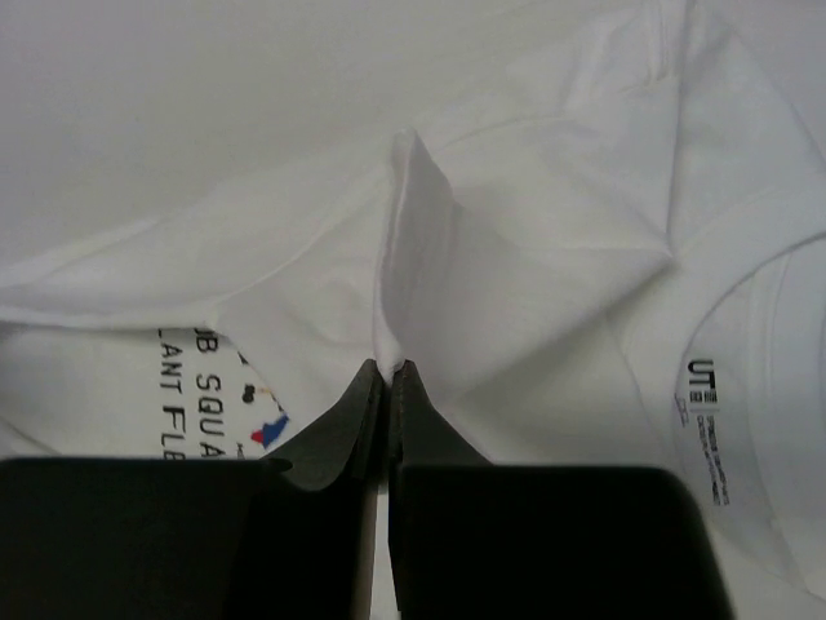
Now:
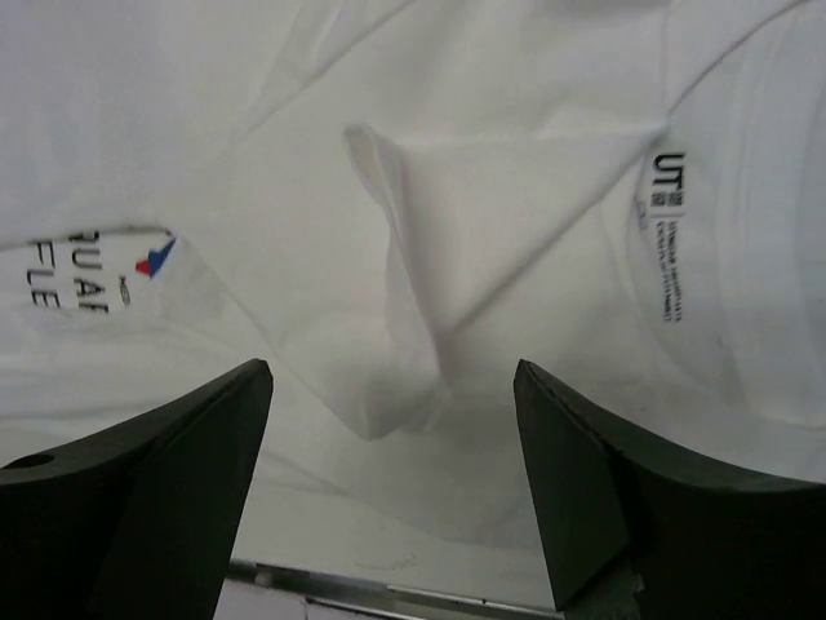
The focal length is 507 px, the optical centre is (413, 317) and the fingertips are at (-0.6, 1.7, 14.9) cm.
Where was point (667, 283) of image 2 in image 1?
[712, 470]
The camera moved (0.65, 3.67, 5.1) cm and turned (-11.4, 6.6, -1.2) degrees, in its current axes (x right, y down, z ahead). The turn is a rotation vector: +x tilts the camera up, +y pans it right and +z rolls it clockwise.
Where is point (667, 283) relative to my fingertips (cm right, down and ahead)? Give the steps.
Match in image 1: (712, 470)
Lens distortion: small
With the camera's turn undone = (712, 470) rotated by (11.4, -6.6, 1.2) degrees = (627, 364)
Parallax in y = 364 − 283 = 81 px
Pixels from centre = 364 − 317 = 47 px
Depth = (focal length × move down − pixels from centre × move ahead) / parallax = (507 × 3.67 − 47 × 5.1) / 81 = (1860.69 − 239.7) / 81 = 1620.99 / 81 = 20.0 cm
Right of the camera = (x − centre x) × depth / focal length = (667 − 413) × 20.0 / 507 = 10.0 cm
Down from the camera = (y − centre y) × depth / focal length = (283 − 317) × 20.0 / 507 = -1.3 cm
From the fingertips = (right, down, depth) − fingertips = (10.0, -1.3, 20.0) − (-0.6, 1.7, 14.9) = (10.6, -3.0, 5.1) cm
Between the fingers? no
